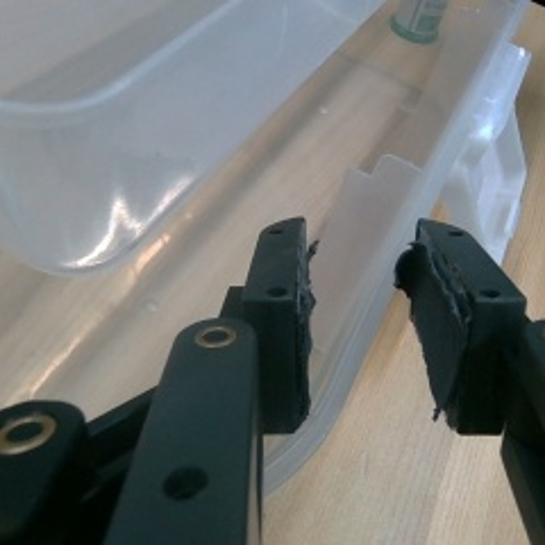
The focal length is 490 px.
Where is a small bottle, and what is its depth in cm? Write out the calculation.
Pixel: (409, 28)
Opposite edges: (391, 21), (439, 21)
Size in the image = 439 - 391 = 48 px
Real size ≈ 3.7 cm
Distance = focal length · real size / size in the image = 490 · 3.7 / 48 = 37.8 cm
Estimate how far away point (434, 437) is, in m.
0.20
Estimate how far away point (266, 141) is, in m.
0.27
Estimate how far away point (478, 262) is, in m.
0.09
